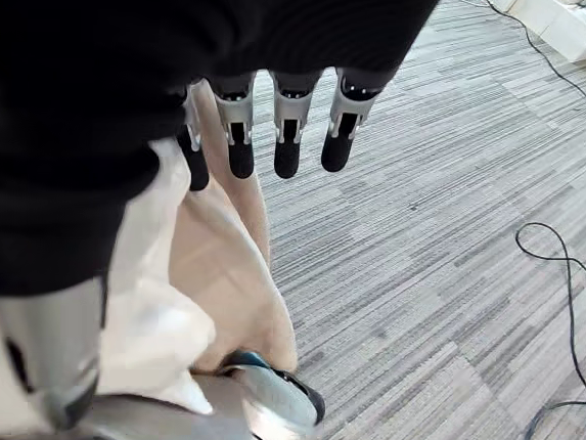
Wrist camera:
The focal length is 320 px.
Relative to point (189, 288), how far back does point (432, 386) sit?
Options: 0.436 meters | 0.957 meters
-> 0.436 meters
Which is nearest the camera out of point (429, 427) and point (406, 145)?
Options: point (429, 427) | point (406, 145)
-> point (429, 427)
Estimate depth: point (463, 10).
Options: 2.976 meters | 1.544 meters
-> 1.544 meters
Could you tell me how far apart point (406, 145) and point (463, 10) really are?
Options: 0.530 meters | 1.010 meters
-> 1.010 meters
